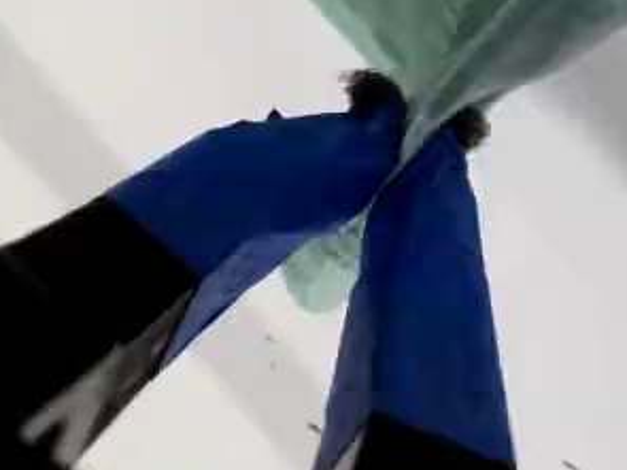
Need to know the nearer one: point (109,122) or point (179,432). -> point (109,122)
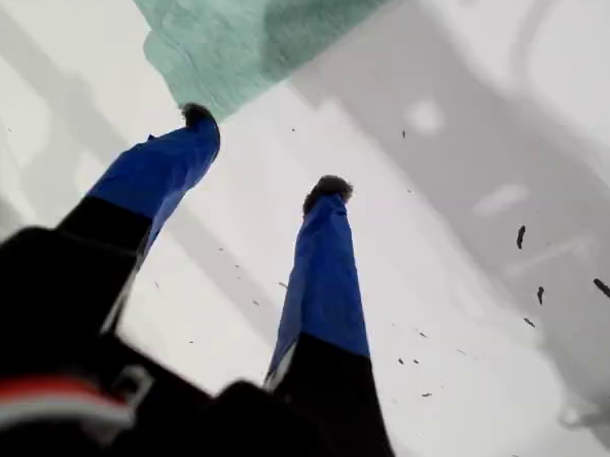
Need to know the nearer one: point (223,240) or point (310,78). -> point (310,78)
